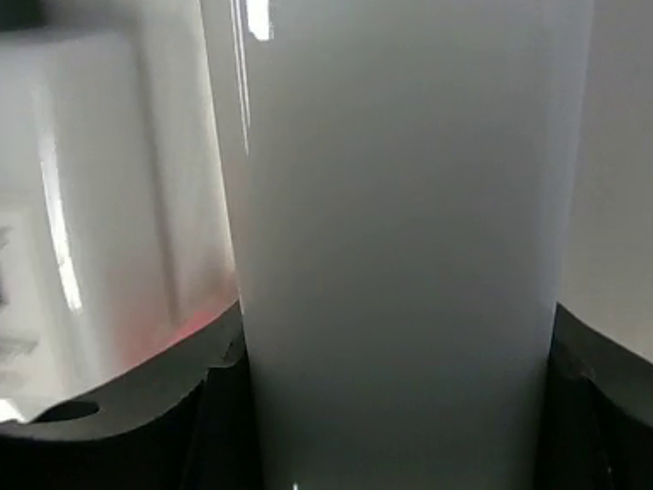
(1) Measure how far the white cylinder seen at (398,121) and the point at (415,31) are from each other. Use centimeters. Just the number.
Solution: 1.0
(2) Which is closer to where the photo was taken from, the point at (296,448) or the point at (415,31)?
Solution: point at (415,31)
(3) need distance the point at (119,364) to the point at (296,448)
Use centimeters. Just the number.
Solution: 13.9
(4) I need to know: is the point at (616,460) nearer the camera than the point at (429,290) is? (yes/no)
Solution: yes
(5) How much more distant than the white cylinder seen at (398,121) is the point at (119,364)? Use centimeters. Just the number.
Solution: 15.1
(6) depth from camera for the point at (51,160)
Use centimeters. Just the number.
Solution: 19.4
